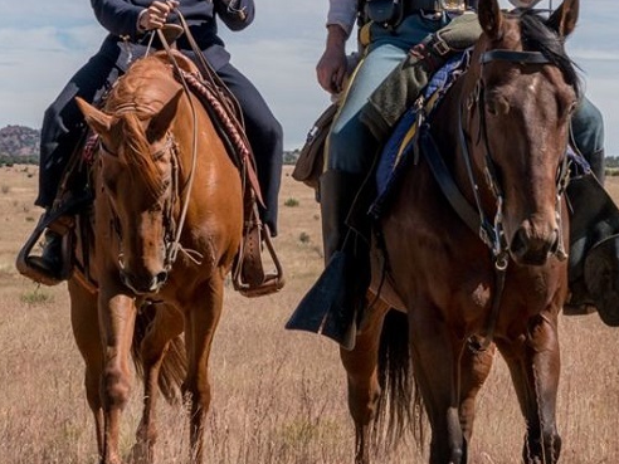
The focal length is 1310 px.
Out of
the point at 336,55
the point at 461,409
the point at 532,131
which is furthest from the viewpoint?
the point at 336,55

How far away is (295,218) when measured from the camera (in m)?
56.8

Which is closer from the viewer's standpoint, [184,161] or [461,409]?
[461,409]

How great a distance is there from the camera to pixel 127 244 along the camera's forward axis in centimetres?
689

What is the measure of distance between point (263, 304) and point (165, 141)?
13119 millimetres

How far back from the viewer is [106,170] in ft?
23.0

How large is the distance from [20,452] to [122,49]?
8.70 feet

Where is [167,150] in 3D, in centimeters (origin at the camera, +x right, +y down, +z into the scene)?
(-77, -44, 714)

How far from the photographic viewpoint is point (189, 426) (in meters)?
8.20

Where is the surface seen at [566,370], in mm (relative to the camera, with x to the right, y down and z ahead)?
(2090, 1126, 10576)

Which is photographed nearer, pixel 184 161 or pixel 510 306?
pixel 510 306

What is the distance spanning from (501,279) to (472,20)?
148cm

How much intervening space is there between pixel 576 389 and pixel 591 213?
4.08 metres

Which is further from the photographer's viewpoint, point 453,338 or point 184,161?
point 184,161

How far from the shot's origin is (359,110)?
6383mm

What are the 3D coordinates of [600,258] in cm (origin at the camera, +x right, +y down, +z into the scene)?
(137, 13, 609)

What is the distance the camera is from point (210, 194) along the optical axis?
782 cm

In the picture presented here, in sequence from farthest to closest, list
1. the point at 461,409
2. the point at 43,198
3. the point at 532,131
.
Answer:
the point at 43,198
the point at 461,409
the point at 532,131

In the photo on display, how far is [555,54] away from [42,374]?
826 centimetres

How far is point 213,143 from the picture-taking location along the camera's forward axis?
26.6 feet

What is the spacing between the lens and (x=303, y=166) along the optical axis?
7594 millimetres

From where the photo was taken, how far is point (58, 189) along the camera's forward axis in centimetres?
839

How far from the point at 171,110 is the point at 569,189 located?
2.28 metres
